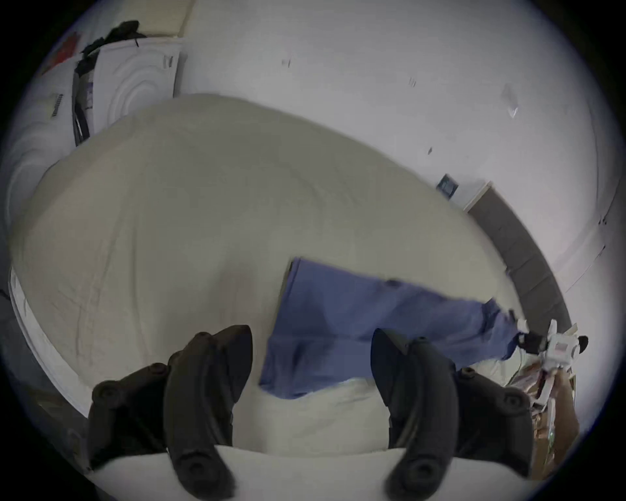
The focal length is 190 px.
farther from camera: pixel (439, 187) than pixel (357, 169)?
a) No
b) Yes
b

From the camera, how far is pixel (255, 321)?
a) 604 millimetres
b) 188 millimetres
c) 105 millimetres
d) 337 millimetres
b

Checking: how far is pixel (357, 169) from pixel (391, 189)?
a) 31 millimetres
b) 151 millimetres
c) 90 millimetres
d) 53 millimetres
b

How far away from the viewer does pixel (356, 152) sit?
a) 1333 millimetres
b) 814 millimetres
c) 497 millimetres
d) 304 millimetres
b

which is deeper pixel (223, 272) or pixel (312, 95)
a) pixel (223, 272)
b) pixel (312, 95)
b

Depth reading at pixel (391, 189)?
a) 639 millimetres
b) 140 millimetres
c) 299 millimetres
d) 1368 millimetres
a

